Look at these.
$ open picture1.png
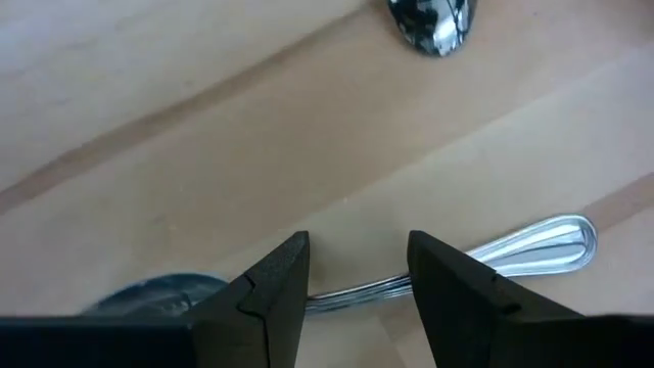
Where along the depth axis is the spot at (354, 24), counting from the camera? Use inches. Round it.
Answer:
4 in
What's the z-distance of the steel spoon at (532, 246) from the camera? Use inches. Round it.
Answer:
4 in
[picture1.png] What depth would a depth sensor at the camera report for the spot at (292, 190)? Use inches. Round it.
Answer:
4 in
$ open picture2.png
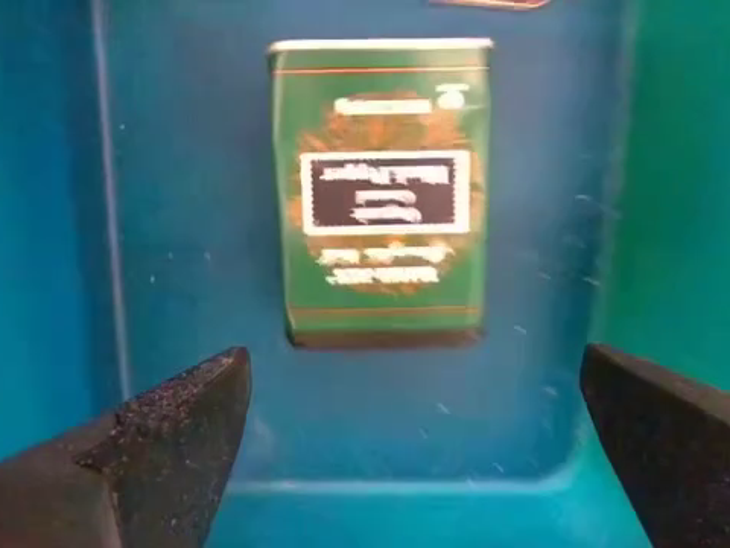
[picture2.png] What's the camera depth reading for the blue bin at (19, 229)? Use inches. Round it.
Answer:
6 in
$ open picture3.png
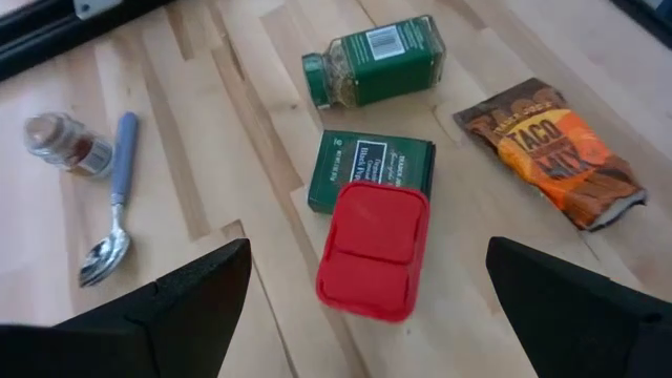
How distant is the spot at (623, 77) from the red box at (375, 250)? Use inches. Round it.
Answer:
10 in
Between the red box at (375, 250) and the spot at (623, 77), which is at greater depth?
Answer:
the spot at (623, 77)
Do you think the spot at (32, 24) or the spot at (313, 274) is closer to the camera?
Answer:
the spot at (313, 274)
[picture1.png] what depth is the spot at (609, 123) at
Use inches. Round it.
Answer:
4 in
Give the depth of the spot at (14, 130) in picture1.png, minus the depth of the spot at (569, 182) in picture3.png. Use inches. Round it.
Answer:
-5 in
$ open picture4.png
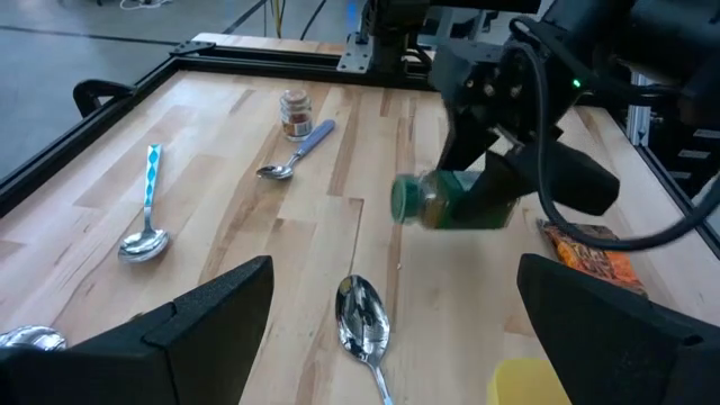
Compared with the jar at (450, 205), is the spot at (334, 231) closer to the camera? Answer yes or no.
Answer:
no
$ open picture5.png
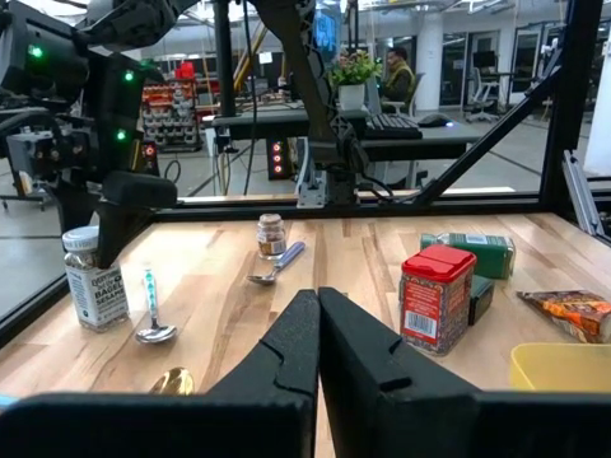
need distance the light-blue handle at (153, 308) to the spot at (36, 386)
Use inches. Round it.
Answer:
6 in
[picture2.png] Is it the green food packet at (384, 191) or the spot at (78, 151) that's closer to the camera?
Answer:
the green food packet at (384, 191)
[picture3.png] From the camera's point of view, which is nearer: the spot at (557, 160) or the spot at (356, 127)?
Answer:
the spot at (557, 160)
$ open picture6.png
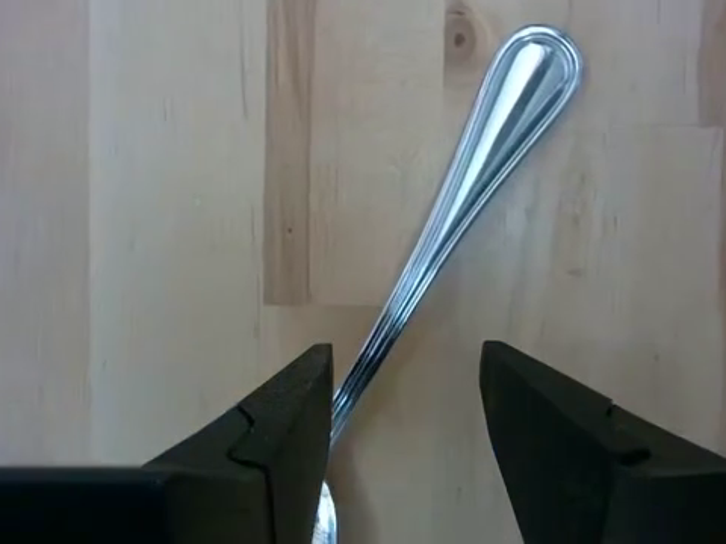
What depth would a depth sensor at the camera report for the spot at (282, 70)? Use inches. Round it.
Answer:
5 in
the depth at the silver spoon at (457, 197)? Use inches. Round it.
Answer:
5 in
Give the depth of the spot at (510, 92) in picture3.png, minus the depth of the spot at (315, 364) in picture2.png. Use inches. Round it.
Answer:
3 in
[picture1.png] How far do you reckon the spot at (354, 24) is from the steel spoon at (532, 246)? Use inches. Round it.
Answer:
4 in
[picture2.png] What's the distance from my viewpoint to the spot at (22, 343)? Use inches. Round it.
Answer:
6 in
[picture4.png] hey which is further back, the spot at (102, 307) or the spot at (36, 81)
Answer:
the spot at (36, 81)
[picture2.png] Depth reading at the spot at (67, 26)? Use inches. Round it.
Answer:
6 in
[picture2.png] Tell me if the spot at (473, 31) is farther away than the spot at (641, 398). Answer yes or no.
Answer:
yes
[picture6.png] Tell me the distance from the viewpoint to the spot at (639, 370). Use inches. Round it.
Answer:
5 in
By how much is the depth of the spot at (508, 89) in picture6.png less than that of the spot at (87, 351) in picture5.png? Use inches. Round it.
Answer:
11 in
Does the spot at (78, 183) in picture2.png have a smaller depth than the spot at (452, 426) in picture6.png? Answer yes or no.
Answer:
no
